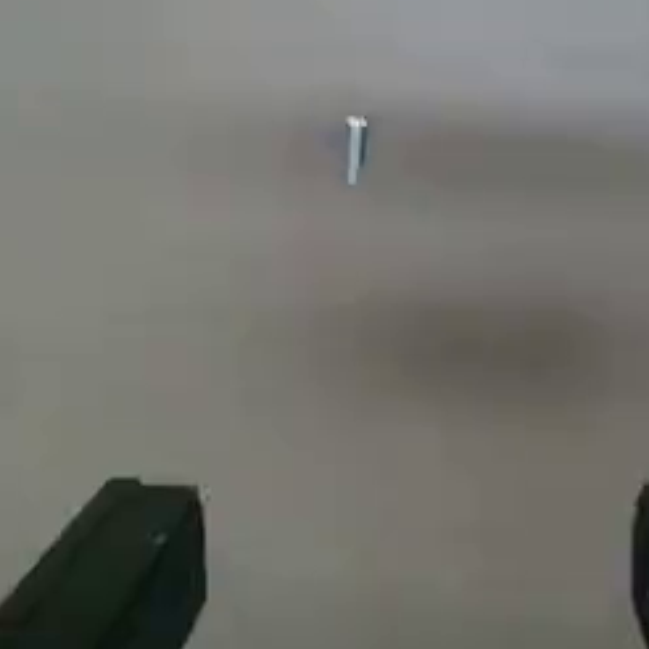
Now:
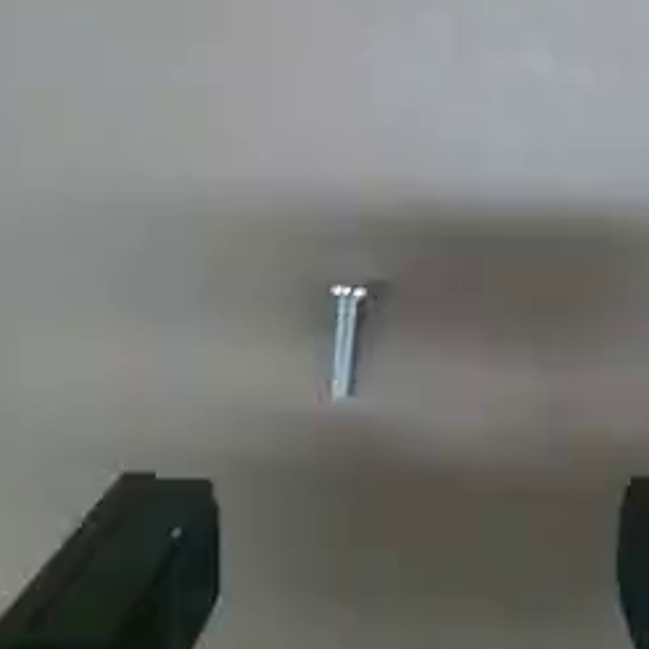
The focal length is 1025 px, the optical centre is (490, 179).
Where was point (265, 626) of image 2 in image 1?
[312, 322]
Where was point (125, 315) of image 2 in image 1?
[224, 140]
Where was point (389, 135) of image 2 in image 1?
[380, 32]
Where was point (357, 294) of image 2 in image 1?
[361, 124]
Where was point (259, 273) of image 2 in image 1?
[305, 114]
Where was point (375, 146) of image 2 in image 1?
[373, 38]
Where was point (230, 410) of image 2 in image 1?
[289, 196]
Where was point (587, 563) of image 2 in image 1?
[500, 282]
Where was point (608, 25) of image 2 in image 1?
out of view
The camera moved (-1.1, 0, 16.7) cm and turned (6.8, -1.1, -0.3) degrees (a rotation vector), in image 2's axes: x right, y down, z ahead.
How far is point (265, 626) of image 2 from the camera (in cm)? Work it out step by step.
In image 1: (312, 322)
Lens distortion: small
With the camera's turn undone = (312, 322) rotated by (-6.8, 1.1, 0.3) degrees = (327, 447)
Shift in y = 447 - 626 = -179 px
Pixels from centre = 447 - 179 = 268 px
Depth = (focal length · move down - pixels from centre · move ahead) / shift = (1025 · 0 - 268 · 16.7) / (-179) = (0 - 4475.6) / (-179) = -4475.6 / (-179) = 25.0 cm
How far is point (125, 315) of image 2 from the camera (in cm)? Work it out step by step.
In image 1: (224, 140)
Lens distortion: small
With the camera's turn undone = (224, 140) rotated by (-6.8, 1.1, 0.3) degrees = (244, 260)
Shift in x = 244 - 125 = 119 px
Pixels from centre = 244 - 490 = -246 px
Depth = (focal length · move right - pixels from centre · move ahead) / shift = (1025 · (-1.1) - (-246) · 16.7) / 119 = (-1127.5 - (-4108.2)) / 119 = 2980.7 / 119 = 25.0 cm
